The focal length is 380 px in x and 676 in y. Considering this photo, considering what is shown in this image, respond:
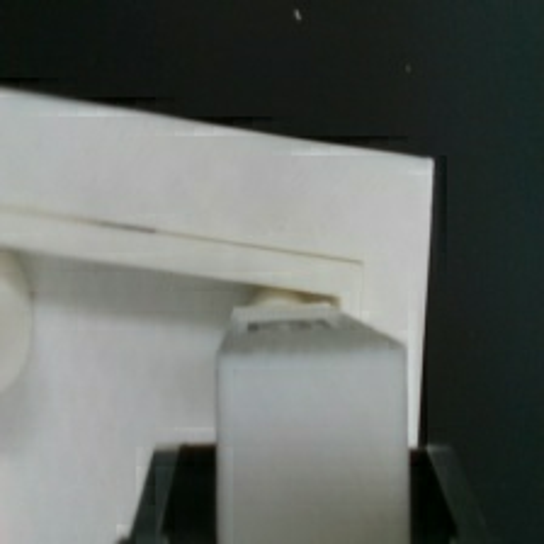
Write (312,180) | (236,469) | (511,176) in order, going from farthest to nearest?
(511,176), (312,180), (236,469)

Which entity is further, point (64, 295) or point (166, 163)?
point (64, 295)

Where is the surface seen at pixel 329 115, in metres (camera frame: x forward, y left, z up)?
(0.148, -0.021, 0.033)

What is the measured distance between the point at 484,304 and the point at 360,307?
61 mm

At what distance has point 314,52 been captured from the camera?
14.7 cm

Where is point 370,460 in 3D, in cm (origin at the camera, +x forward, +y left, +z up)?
(6.4, -1.6, -1.8)

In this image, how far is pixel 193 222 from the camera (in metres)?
0.122

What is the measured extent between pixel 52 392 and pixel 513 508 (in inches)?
7.34

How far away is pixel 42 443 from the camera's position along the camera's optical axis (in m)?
0.154

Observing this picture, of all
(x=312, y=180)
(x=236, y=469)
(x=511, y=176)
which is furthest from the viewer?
(x=511, y=176)

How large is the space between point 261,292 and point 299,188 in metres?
0.024

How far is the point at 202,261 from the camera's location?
12.3 centimetres

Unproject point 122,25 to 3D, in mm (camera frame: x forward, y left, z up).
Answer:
(148, 59, 52)

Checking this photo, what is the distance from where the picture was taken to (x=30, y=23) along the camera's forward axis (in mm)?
148

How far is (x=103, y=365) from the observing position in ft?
0.499

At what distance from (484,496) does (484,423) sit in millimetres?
17

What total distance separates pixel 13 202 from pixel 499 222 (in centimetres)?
17.3

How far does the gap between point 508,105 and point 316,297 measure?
0.290ft

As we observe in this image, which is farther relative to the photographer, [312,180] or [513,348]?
[513,348]

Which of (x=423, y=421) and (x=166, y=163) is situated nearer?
(x=166, y=163)

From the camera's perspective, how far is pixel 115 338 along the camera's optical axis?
152mm

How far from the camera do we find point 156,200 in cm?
12.2

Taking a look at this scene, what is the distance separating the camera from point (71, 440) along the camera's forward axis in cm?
15.4
